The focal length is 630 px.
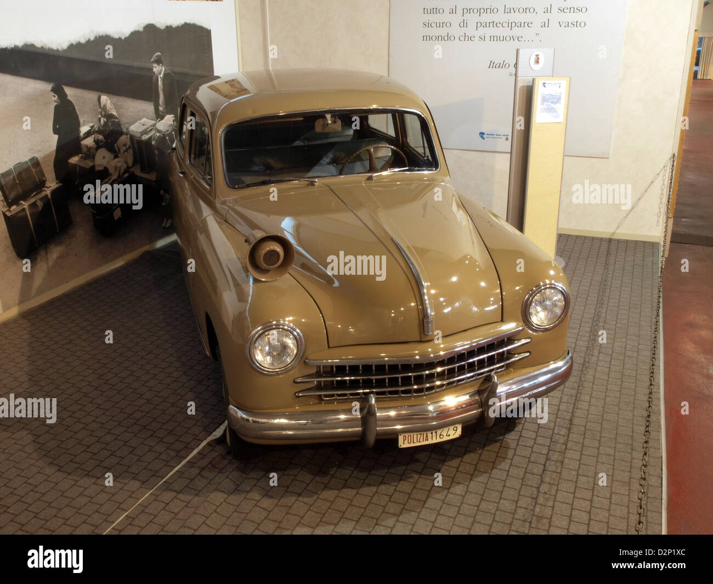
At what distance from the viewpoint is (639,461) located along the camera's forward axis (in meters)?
3.30

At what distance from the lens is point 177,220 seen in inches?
179

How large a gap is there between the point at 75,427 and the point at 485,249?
252cm

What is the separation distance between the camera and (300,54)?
7.37 meters

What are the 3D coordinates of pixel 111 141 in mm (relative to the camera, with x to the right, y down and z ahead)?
(-2202, -1349, 5645)

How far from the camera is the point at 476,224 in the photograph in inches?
139

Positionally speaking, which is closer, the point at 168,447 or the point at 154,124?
the point at 168,447

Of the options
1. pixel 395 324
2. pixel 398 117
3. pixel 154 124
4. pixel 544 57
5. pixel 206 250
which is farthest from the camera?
pixel 154 124

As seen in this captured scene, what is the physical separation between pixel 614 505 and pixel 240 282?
6.74 feet

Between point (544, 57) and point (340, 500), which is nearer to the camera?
point (340, 500)

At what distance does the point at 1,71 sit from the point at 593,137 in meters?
5.29

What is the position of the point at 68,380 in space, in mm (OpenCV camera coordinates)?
(-1869, 576, 4078)

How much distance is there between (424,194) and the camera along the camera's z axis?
12.3ft

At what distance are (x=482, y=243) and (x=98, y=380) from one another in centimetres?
259

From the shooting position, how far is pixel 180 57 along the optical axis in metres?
6.27

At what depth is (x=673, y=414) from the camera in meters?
3.79

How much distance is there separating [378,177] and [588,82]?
344cm

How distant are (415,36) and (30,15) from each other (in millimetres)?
3745

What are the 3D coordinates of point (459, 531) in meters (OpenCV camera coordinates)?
(0.47, 1.09, 2.86)

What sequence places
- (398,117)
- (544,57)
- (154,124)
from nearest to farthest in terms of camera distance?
(398,117) < (544,57) < (154,124)

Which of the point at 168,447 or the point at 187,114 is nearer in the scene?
the point at 168,447

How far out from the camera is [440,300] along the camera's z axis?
2.91 meters

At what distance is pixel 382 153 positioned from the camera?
4066 mm
